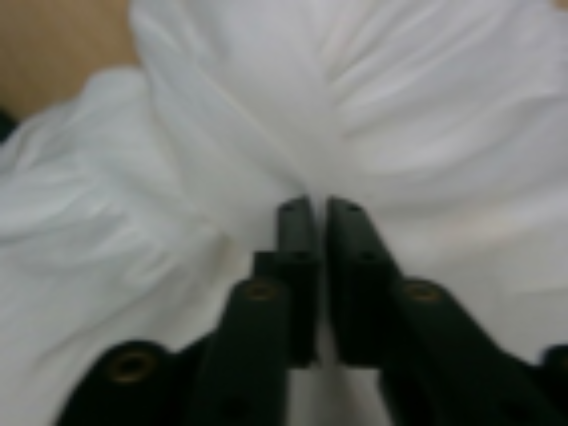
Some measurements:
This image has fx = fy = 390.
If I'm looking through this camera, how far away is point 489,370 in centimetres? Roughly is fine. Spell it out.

five centimetres

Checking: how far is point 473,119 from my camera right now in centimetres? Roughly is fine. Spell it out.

seventeen centimetres

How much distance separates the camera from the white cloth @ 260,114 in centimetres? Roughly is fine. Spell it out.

fourteen centimetres

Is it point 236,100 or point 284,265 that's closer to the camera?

point 284,265

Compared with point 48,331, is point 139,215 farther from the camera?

yes

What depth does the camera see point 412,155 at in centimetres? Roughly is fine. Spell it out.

seventeen centimetres

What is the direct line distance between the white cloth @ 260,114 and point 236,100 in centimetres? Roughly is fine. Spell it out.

one centimetre

